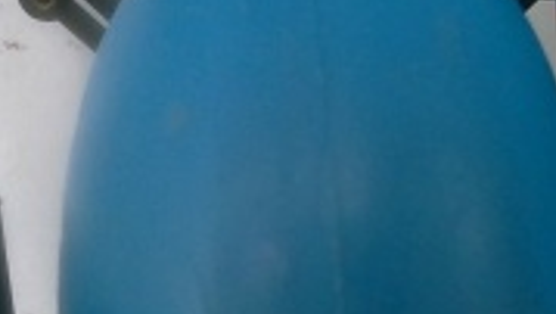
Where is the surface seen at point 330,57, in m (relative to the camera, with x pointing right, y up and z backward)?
(0.005, 0.010, -0.073)

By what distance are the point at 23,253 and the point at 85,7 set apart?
177mm

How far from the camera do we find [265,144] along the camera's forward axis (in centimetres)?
7.0

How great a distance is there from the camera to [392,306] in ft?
0.22

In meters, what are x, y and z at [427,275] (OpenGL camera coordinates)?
(0.015, -0.012, -0.068)

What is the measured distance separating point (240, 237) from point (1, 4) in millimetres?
228

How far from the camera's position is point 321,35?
0.07 meters

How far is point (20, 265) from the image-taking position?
287 mm

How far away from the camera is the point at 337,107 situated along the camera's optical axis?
0.07 meters

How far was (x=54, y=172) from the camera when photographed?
0.28m

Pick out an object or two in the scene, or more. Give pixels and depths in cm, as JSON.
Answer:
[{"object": "bottle", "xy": [337, 188], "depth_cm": 6.9}]

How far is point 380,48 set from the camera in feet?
0.24

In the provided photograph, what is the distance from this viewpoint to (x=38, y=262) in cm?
28.6
